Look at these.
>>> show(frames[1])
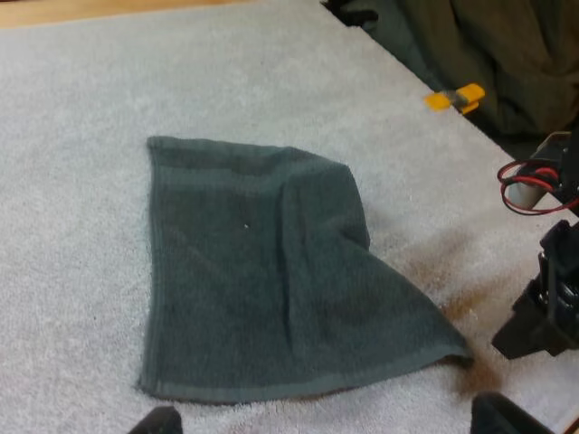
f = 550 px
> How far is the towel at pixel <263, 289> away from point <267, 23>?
Just about 37.9 cm.
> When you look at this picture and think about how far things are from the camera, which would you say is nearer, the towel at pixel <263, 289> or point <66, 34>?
That's the towel at pixel <263, 289>.
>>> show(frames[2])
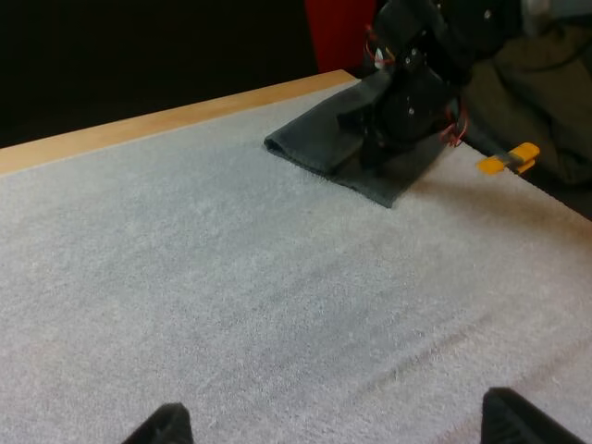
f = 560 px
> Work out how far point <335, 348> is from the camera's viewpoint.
I'd estimate 46.7 cm.
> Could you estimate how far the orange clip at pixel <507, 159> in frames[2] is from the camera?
That's 69.6 cm.
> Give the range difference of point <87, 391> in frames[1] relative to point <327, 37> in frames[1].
My estimate is -33.4 cm.
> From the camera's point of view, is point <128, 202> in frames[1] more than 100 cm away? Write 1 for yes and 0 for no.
0
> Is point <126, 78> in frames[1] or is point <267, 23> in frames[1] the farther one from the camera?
Point <267, 23> in frames[1] is further away.
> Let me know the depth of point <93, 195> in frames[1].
I'd say 44.8 cm.
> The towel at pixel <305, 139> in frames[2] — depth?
Somewhere near 66.2 cm.
